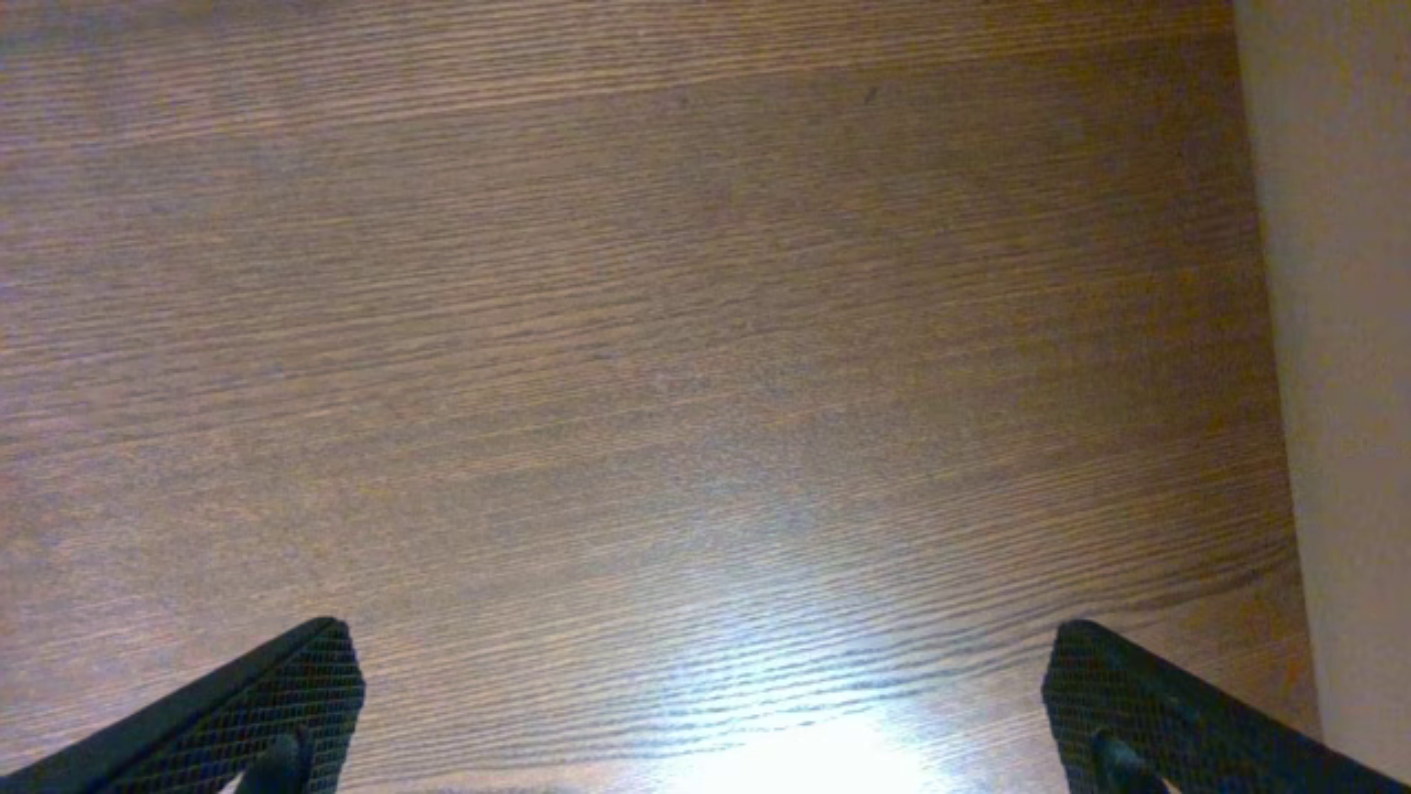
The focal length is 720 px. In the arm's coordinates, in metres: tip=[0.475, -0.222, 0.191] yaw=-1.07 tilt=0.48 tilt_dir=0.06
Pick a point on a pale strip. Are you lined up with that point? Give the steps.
Pale strip: at (1334, 331)
Going straight down, the gripper lands at: (594, 484)
Error right in the image ~ 0.332 m
Error up in the image ~ 0.066 m
Image right, in the arm's axes = (cos(yaw), sin(yaw)) = (cos(-1.07), sin(-1.07)) = (0.480, -0.877)
Image up, in the arm's axes = (-sin(yaw), cos(yaw)) = (0.877, 0.480)
Move = error right * image right + error up * image up = 0.332 * (0.480, -0.877) + 0.066 * (0.877, 0.480) = (0.217, -0.259) m
Goal = tip + move = (0.475, -0.222) + (0.217, -0.259) = (0.692, -0.481) m
Length of the move = sqrt(0.217**2 + (-0.259)**2) = 0.338 m
Lined up (within 0.02 m)? 0.338 >= 0.02, so no
